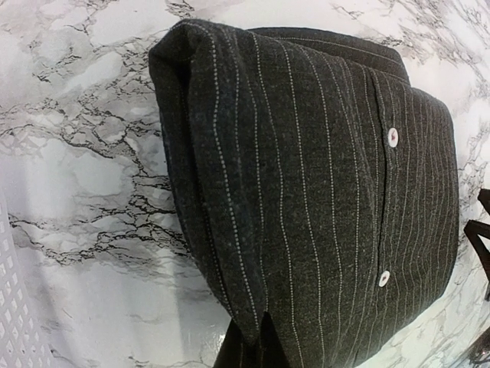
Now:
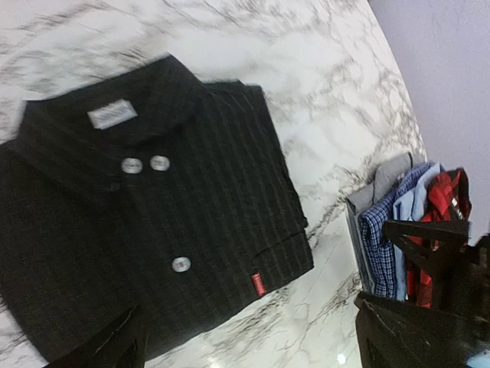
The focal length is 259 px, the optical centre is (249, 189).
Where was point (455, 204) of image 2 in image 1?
out of view
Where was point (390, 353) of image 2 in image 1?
on the gripper
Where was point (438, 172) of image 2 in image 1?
out of view
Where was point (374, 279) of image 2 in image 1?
out of view
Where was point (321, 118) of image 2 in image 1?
out of view
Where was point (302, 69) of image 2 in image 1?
out of view
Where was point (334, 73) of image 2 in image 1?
out of view
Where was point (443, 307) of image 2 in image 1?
out of view
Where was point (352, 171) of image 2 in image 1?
out of view
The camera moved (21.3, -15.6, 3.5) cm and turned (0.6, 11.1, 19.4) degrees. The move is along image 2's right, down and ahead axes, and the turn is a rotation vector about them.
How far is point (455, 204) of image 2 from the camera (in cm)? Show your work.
In image 1: out of view, so can't triangulate
Depth by eye: about 30.4 cm
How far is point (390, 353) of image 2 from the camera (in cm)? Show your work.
In image 1: it moves with the camera, so can't triangulate
Depth by eye: about 6.5 cm
